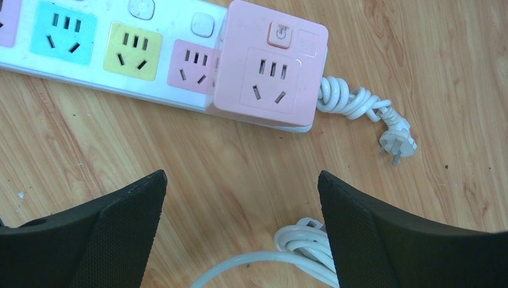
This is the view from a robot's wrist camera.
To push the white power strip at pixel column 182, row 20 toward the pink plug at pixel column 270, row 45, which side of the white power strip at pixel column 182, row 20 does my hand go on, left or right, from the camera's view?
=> left
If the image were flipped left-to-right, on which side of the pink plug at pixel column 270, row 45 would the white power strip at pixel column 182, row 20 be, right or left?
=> right
